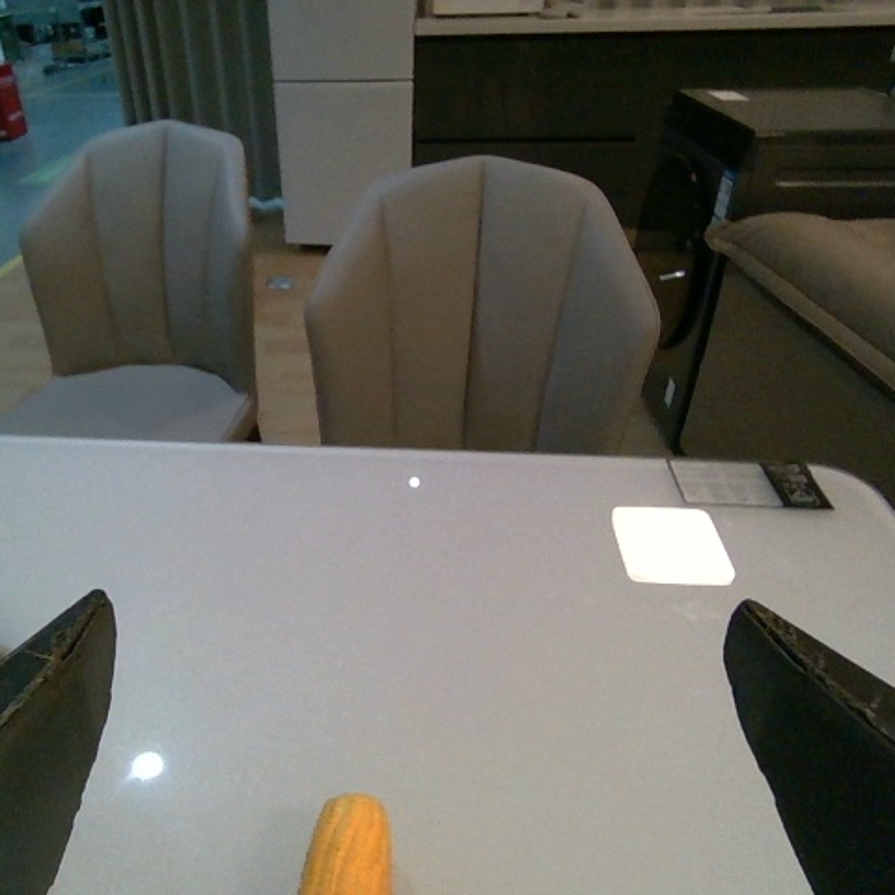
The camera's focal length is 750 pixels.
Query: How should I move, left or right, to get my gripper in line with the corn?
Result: left
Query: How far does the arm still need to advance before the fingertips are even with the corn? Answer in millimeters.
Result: roughly 135 mm
